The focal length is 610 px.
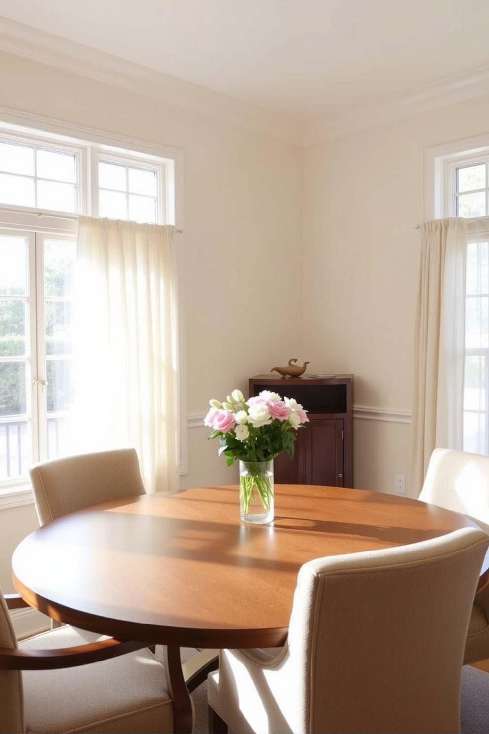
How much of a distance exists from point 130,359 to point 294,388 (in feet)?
4.07

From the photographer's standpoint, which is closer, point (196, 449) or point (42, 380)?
point (42, 380)

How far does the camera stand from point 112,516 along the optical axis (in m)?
2.24

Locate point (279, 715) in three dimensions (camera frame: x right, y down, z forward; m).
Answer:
(0.08, 0.80, 1.39)

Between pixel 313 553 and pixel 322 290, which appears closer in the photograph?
pixel 313 553

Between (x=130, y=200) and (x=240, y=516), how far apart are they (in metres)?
2.26

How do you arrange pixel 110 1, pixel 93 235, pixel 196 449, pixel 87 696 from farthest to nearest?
pixel 196 449 > pixel 93 235 > pixel 110 1 > pixel 87 696

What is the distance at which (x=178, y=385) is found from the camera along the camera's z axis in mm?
3771

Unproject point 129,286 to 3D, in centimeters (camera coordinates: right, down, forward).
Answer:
(-66, -46, 349)

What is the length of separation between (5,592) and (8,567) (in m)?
0.15

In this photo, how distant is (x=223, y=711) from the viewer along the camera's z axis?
1.68m

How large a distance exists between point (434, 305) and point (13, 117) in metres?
2.57

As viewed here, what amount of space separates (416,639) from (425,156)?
328cm

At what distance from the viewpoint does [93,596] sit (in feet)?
5.13

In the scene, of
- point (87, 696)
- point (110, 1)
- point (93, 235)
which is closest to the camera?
point (87, 696)

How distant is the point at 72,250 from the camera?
3.39 m

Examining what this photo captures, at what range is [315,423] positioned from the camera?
395 cm

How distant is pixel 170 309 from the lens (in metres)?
3.69

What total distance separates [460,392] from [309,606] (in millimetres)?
2734

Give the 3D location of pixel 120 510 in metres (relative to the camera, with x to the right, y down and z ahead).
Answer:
(-0.47, 0.55, 2.32)

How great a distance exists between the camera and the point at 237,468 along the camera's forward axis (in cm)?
424

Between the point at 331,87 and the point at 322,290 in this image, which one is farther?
the point at 322,290

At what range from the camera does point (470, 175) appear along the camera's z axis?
12.5ft
